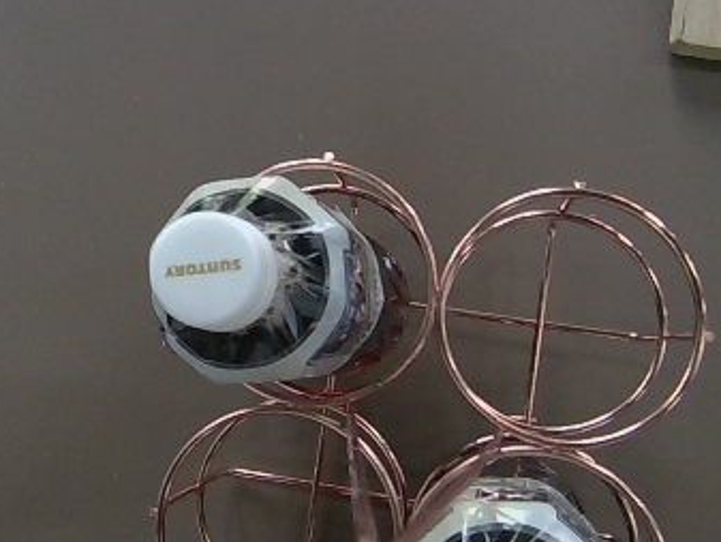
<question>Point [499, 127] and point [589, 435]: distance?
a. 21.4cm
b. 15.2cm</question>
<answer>b</answer>
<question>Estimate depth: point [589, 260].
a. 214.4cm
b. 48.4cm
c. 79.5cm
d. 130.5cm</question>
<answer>b</answer>
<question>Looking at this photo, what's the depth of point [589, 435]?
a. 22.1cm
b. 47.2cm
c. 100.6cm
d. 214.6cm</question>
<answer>b</answer>
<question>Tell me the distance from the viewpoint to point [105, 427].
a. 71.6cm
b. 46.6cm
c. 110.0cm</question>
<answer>b</answer>
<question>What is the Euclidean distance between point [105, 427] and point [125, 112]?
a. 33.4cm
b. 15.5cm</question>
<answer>b</answer>
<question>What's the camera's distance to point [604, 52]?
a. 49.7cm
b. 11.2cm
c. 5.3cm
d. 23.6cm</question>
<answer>a</answer>
